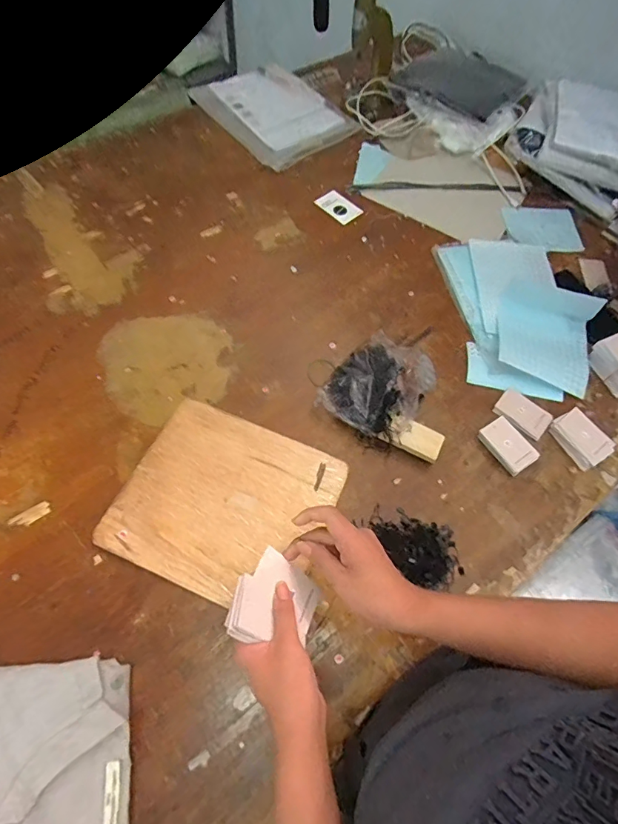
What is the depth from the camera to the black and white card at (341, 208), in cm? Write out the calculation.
Edges: (322, 195), (355, 220)
Physical size across the line of sight ≈ 8.8 cm
Apparent size = √((355 − 322)² + (220 − 195)²) = 41 px
Focal length ≈ 440 px
Distance from the camera = focal length × physical size ÷ apparent size = 440 × 8.8 ÷ 41 = 94.4 cm
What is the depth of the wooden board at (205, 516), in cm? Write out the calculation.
Edges: (169, 419), (337, 501)
Physical size across the line of sight ≈ 27.0 cm
Apparent size = √((337 − 169)² + (501 − 419)²) = 187 px
Distance from the camera = focal length × physical size ÷ apparent size = 440 × 27.0 ÷ 187 = 63.5 cm
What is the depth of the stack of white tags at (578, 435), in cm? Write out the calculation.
Edges: (561, 415), (602, 462)
Physical size across the line of sight ≈ 9.9 cm
Apparent size = √((602 − 561)² + (462 − 415)²) = 62 px
Distance from the camera = focal length × physical size ÷ apparent size = 440 × 9.9 ÷ 62 = 70.3 cm
